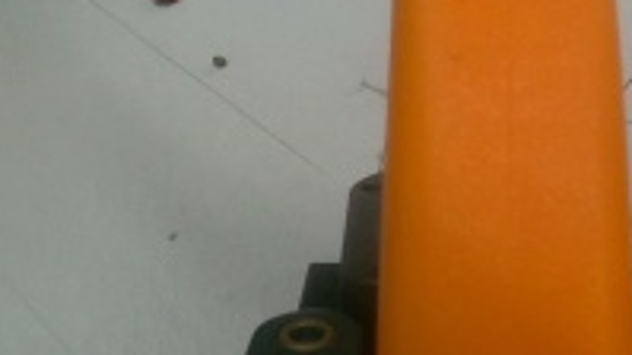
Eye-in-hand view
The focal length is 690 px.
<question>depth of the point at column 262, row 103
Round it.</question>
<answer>10 inches.</answer>
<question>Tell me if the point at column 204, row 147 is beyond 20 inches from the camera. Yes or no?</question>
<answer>No.</answer>
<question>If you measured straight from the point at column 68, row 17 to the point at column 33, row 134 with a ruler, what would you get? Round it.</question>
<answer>2 inches.</answer>
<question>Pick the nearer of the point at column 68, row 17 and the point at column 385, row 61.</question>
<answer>The point at column 385, row 61.</answer>
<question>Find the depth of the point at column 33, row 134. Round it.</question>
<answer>10 inches.</answer>
